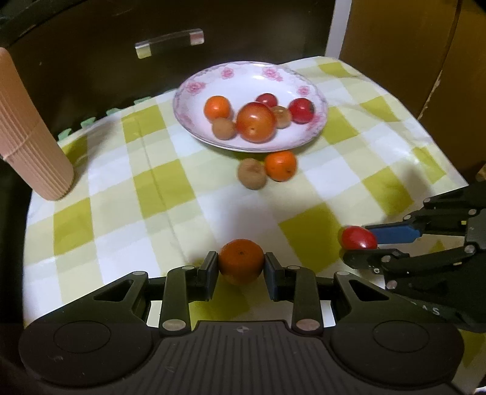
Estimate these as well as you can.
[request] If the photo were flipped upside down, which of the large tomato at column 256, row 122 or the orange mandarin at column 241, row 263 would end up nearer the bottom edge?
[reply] the large tomato
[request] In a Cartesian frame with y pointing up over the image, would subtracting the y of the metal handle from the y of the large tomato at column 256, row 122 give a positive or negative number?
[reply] negative
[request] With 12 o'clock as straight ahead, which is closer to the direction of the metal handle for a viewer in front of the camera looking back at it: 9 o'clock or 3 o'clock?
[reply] 3 o'clock
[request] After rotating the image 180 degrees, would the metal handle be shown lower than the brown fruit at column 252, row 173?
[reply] yes
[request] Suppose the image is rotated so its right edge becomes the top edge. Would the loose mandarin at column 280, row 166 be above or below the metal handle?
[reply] above
